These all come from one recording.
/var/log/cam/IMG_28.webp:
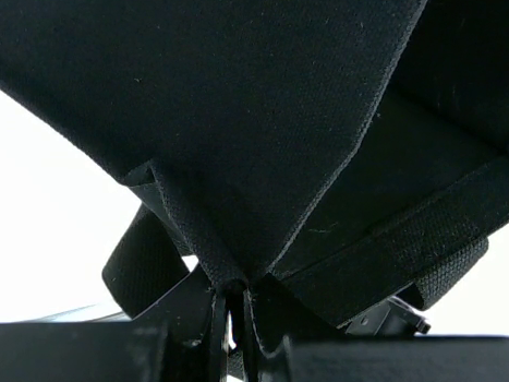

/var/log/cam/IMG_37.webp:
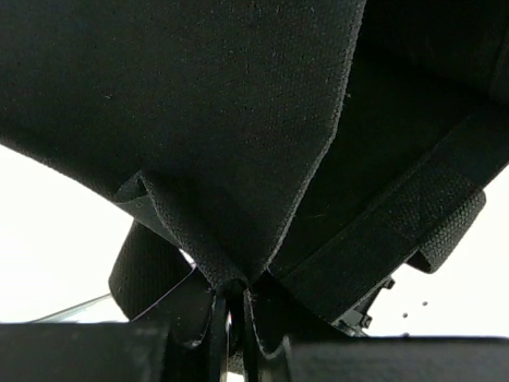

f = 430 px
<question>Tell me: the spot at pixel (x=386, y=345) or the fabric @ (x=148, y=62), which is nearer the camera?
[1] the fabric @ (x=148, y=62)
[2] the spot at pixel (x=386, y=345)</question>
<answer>[2] the spot at pixel (x=386, y=345)</answer>
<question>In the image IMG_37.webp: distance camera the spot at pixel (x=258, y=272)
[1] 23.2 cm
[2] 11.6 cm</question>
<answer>[2] 11.6 cm</answer>
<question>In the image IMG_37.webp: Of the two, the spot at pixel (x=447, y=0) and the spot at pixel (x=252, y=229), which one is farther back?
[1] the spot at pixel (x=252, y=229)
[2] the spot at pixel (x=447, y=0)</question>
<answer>[2] the spot at pixel (x=447, y=0)</answer>
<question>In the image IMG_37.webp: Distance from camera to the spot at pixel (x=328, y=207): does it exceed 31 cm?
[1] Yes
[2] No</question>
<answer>[2] No</answer>
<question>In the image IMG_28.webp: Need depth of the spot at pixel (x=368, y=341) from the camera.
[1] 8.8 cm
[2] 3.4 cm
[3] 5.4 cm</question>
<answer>[2] 3.4 cm</answer>
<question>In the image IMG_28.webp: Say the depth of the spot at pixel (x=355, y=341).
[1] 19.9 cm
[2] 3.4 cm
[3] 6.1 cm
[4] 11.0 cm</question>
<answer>[2] 3.4 cm</answer>
